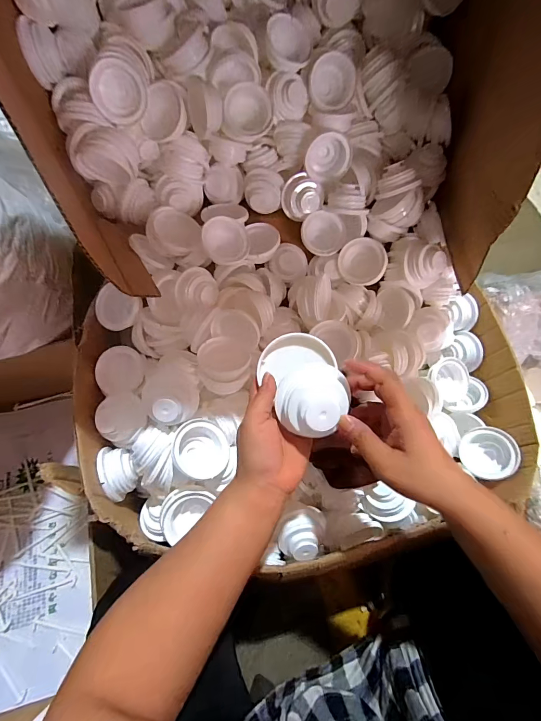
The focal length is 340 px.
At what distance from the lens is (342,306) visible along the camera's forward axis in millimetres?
536

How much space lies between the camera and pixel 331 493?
1.547ft

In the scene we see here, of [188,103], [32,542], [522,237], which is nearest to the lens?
[188,103]

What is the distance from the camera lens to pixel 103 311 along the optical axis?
1.704 feet

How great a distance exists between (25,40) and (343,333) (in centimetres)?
55.0

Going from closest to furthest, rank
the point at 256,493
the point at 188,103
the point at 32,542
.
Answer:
the point at 256,493 → the point at 188,103 → the point at 32,542

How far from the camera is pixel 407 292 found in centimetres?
55.5

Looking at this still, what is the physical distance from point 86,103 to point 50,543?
2.578 ft

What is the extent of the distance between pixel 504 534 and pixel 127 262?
51.2cm

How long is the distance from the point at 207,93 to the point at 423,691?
779mm

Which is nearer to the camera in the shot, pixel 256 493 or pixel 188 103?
pixel 256 493

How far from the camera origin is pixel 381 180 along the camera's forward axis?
0.55 m

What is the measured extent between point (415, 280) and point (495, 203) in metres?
0.14

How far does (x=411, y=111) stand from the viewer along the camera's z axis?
1.755 ft

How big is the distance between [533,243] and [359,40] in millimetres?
1221

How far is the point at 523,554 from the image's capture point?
27.0 cm

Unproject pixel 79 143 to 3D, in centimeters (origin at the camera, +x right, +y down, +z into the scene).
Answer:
(-25.9, -29.4, 46.5)

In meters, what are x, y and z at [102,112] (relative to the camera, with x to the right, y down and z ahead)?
(-0.232, -0.342, 0.474)

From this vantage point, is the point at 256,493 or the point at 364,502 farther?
the point at 364,502

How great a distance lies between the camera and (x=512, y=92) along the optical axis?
389mm

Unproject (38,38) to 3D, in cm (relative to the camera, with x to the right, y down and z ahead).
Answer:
(-29.4, -40.9, 43.7)

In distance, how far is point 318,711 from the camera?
0.41m

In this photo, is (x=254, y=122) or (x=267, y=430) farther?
(x=254, y=122)
